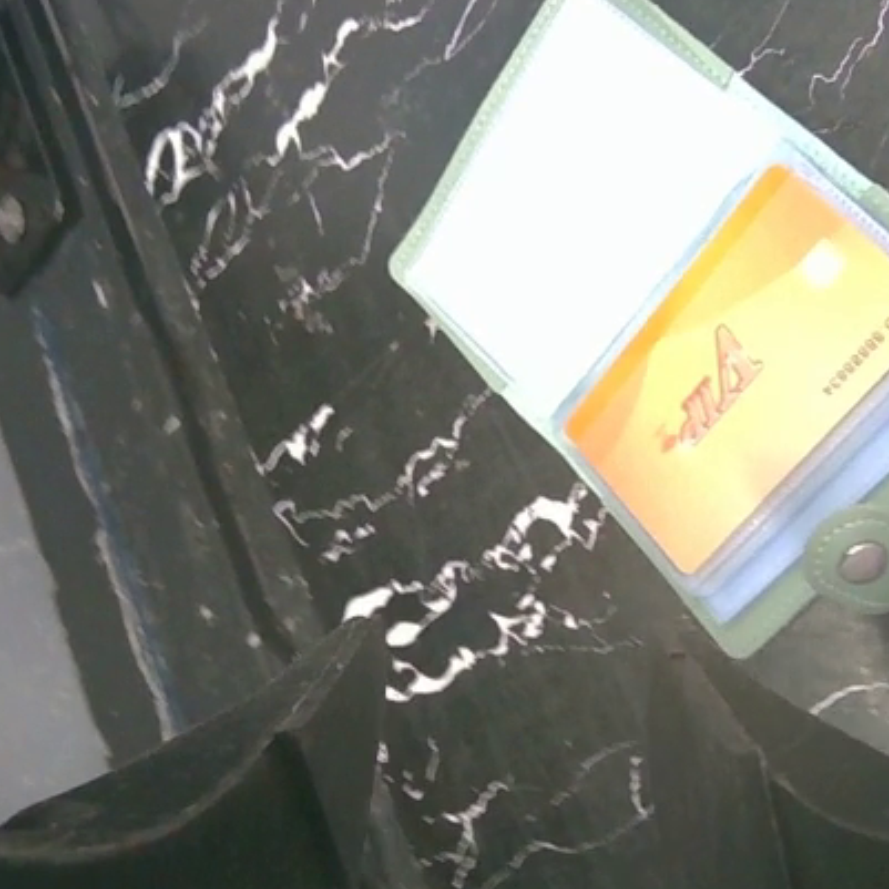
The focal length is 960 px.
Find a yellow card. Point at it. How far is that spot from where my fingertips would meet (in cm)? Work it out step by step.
Where the fingertips would meet: at (512, 634), depth: about 14.9 cm
Yellow card: at (794, 313), depth: about 21.9 cm
Forward = object depth - fingertip depth = 21.9 - 14.9 = 7.0 cm
Right of the fingertips: about 6.3 cm
Down from the fingertips: about -6.4 cm
Distance = sqrt(forward^2 + right^2 + down^2) = sqrt(7.0^2 + 6.3^2 + (-6.4)^2) = 11.4 cm
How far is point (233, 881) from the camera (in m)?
0.064
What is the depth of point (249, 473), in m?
0.358
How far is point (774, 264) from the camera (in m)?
0.222
